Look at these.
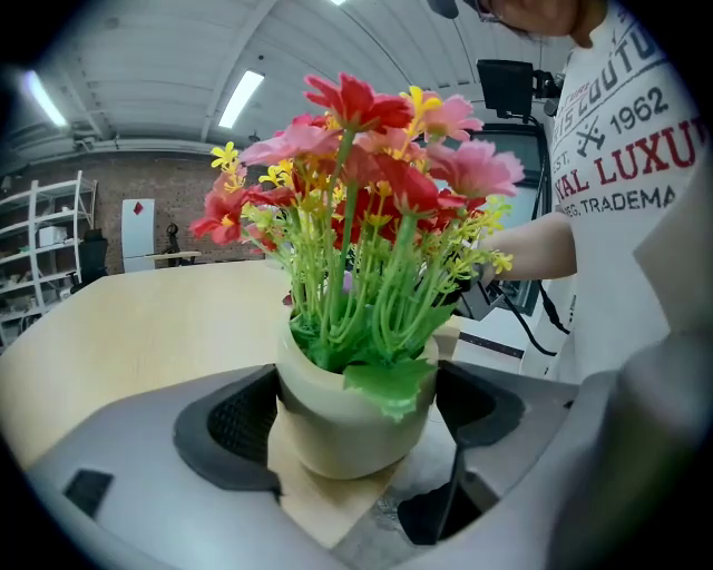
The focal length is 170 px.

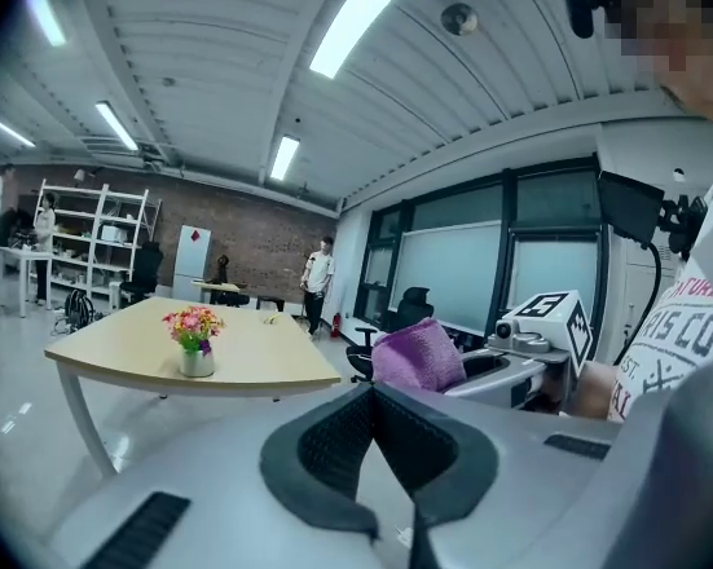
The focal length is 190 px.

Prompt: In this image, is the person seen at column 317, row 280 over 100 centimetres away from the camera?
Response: yes

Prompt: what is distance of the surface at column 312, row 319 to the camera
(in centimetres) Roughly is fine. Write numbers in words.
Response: three hundred thirty centimetres

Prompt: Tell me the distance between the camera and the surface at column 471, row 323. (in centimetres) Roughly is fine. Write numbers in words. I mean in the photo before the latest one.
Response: one hundred sixty-three centimetres

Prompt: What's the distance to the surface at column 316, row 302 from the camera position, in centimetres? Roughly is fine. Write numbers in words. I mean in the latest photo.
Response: three hundred twenty-five centimetres

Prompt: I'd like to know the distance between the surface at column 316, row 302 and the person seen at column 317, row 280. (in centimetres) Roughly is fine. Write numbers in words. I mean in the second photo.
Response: forty centimetres

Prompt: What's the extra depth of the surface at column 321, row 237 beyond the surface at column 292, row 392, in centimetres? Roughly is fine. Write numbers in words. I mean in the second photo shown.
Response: four hundred nineteen centimetres

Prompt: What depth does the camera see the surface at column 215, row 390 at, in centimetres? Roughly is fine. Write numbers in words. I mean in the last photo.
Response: forty-eight centimetres

